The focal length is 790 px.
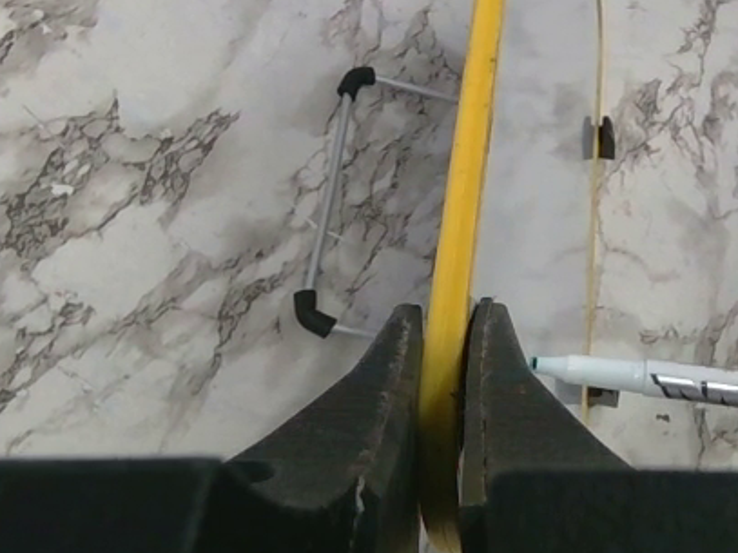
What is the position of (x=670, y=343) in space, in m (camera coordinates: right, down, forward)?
(0.180, 0.041, 0.452)

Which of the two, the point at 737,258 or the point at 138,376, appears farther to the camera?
the point at 737,258

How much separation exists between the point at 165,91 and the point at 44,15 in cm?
6.6

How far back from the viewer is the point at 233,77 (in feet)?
1.377

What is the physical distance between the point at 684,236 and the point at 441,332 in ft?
1.365

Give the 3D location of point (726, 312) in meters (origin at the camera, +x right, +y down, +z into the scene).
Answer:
(0.227, 0.024, 0.475)

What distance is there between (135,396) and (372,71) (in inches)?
8.46

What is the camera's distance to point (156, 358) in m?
0.356

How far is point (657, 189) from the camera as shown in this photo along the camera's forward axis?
1.625 ft

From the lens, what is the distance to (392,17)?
1.549ft

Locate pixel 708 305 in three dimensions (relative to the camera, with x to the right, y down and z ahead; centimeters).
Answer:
(21.4, 1.9, 47.3)

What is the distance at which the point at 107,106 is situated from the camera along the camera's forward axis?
39.1 centimetres

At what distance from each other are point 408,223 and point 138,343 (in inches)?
5.80

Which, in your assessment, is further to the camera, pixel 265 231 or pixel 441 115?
pixel 441 115

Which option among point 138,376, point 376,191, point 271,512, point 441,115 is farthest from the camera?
point 441,115

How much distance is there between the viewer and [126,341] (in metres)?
0.355

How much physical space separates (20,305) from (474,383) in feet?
0.950

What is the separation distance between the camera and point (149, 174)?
0.385 metres

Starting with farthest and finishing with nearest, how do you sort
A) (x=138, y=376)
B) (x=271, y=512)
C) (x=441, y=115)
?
(x=441, y=115) > (x=138, y=376) > (x=271, y=512)

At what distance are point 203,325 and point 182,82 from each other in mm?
128

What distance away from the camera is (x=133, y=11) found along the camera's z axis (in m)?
0.414

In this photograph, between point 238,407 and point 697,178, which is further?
point 697,178

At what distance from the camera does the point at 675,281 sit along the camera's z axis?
1.546ft
